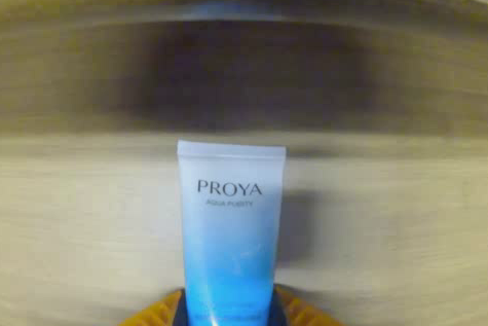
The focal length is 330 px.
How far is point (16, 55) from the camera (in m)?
0.155
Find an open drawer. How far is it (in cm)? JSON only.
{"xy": [29, 243], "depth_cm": 13.2}
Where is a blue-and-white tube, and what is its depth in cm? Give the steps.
Pixel: (230, 259)
Endpoints: (184, 267), (275, 274)
Apparent size = √((275 − 184)² + (274 − 267)²) = 91 px
True size ≈ 3.2 cm
Depth = focal length × true size ÷ apparent size = 330 × 3.2 ÷ 91 = 11.6 cm
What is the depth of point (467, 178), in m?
0.143
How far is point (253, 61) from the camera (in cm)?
15.5
